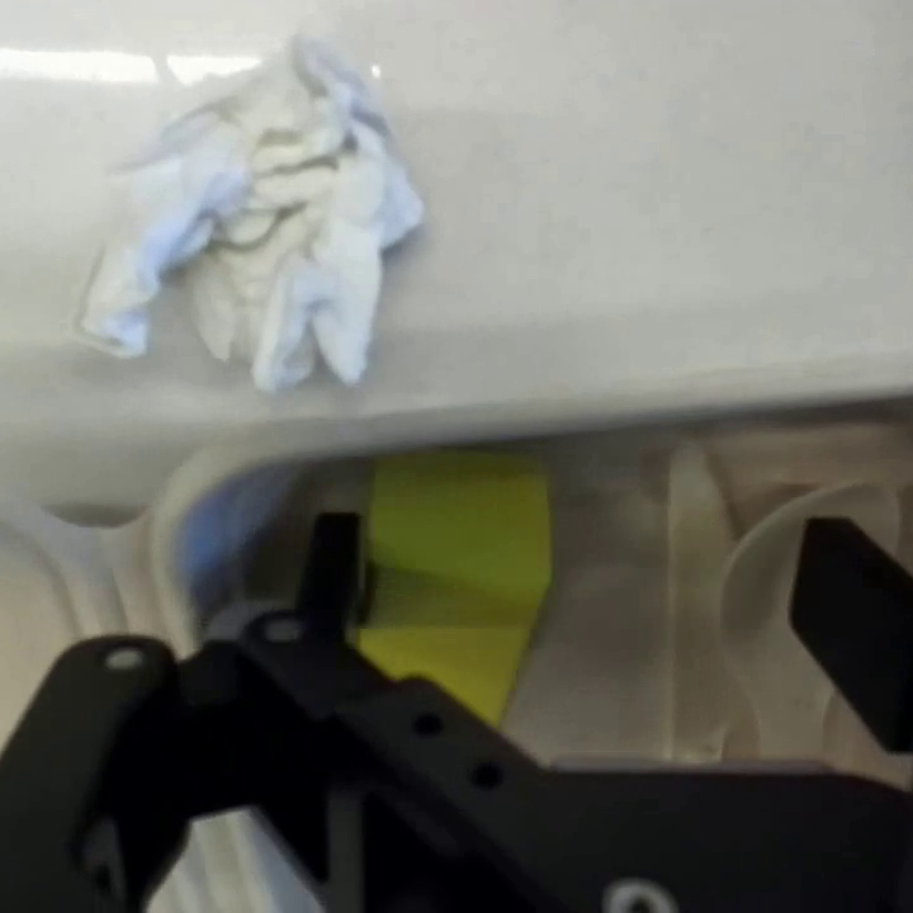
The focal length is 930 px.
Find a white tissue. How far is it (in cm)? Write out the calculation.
Position in the image: (269, 188)
Edges: (127, 171), (383, 248)
Size in pixels = sqrt((383 - 127)^2 + (248 - 171)^2) = 267 px
Real size ≈ 3.5 cm
Distance from the camera = focal length * real size / size in pixels = 930 * 3.5 / 267 = 12.2 cm
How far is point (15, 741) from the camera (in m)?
0.097
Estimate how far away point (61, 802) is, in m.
0.088
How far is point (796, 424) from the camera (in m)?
0.156
